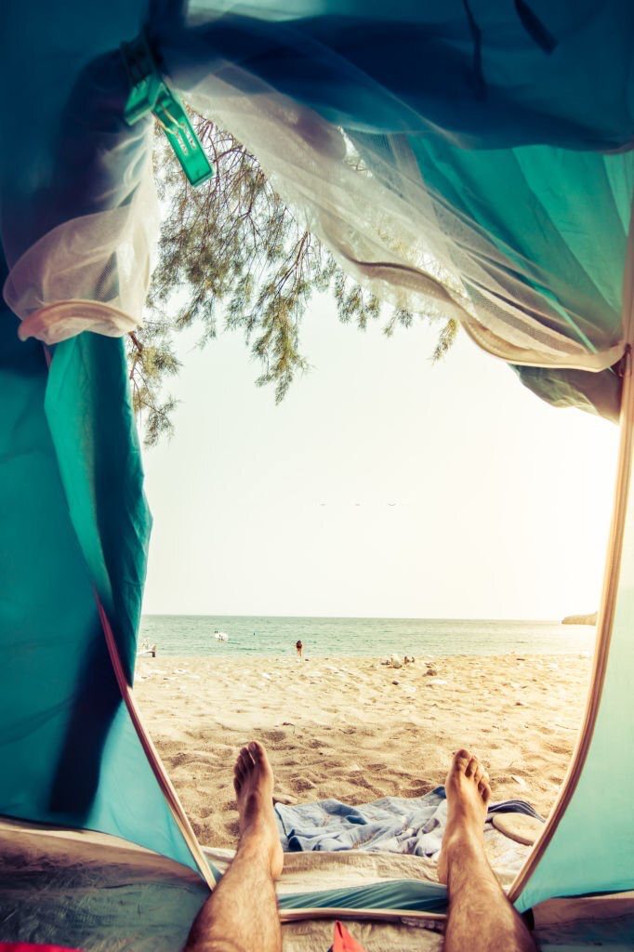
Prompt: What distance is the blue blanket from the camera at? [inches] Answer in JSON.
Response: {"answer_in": 58.9}

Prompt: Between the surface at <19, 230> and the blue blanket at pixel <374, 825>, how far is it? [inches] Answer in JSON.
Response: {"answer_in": 50.7}

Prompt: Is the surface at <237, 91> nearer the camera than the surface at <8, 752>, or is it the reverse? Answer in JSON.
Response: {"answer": "surface at <237, 91>"}

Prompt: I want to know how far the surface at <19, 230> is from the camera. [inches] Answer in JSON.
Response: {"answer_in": 39.9}

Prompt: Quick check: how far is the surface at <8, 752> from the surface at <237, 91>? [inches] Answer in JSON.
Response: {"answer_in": 43.8}

